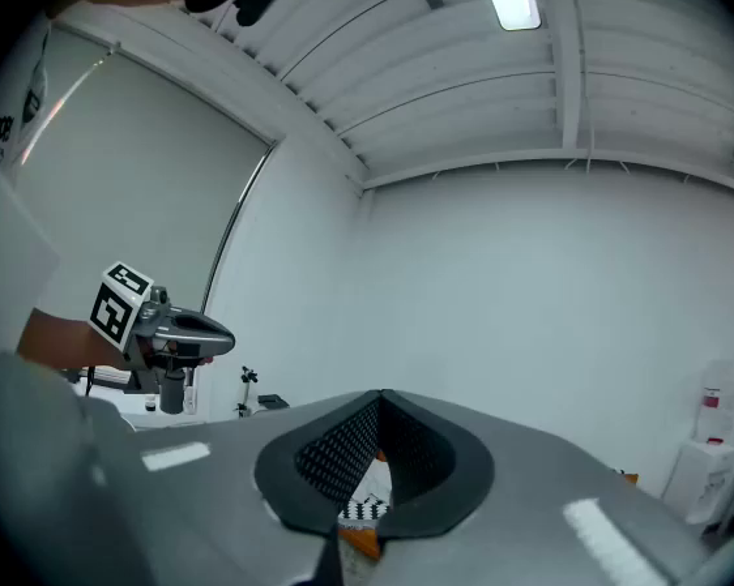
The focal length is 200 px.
The image puts the spot at 487,320 at a depth of 1.09 m.
The image puts the spot at 487,343 at a depth of 1.05 m.
The image puts the spot at 372,259 at a depth of 1.77 m.
